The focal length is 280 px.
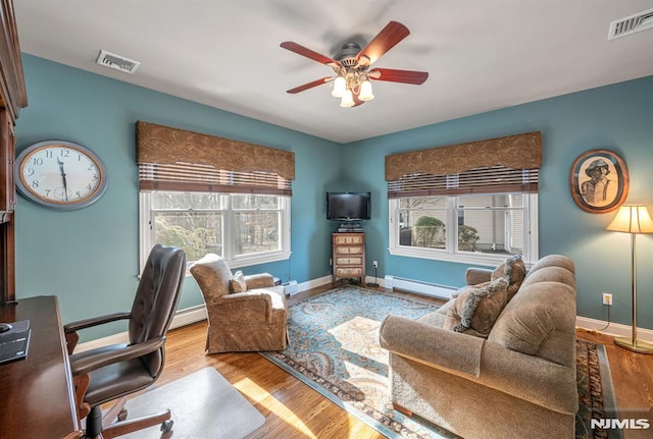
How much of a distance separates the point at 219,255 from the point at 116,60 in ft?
7.39

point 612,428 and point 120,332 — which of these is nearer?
point 612,428

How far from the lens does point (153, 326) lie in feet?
4.79

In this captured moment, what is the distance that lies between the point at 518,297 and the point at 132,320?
7.69ft

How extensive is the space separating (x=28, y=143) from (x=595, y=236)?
5482 millimetres

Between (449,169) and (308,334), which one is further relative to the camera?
(449,169)

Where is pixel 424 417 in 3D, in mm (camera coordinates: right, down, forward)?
(603, 1213, 1729)

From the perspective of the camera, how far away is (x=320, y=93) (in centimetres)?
311

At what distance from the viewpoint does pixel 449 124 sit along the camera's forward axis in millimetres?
4074

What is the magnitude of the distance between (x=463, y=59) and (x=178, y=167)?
3.06 meters

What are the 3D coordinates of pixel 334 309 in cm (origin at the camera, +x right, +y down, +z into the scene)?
(10, 119, 375)

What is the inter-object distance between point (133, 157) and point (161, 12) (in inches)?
61.3

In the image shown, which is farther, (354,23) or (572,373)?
(354,23)

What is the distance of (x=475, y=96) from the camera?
3.21 metres

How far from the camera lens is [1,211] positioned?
1.35m

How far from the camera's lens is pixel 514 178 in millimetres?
3562

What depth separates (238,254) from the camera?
385cm

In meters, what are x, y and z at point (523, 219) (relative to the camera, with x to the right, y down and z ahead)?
(2.49, 0.00, 3.56)

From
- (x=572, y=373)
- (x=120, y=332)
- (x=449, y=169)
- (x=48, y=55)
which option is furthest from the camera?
(x=449, y=169)

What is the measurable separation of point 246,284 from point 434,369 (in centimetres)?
204

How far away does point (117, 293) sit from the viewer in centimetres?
283

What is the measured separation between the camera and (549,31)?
80.5 inches

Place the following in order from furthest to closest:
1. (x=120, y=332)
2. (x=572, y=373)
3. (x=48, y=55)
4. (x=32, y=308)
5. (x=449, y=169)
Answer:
1. (x=449, y=169)
2. (x=120, y=332)
3. (x=48, y=55)
4. (x=32, y=308)
5. (x=572, y=373)
